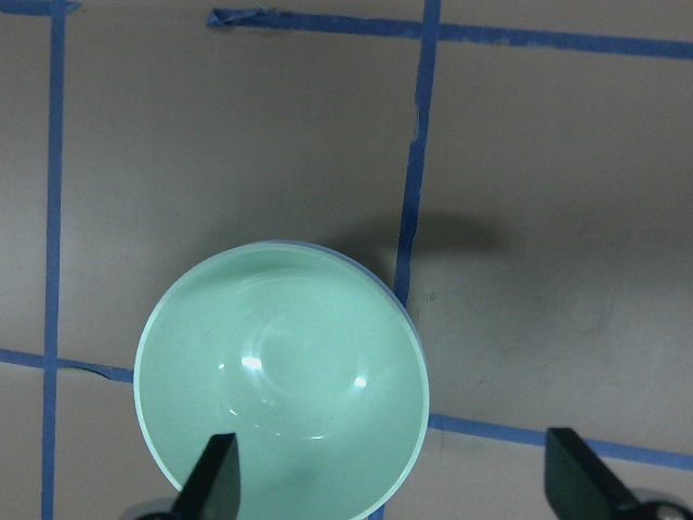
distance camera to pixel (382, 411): 0.295 metres
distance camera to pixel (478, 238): 0.312 metres
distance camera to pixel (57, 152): 0.334 metres
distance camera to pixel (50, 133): 0.333 metres
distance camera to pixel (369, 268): 0.321 metres
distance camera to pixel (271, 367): 0.325 metres
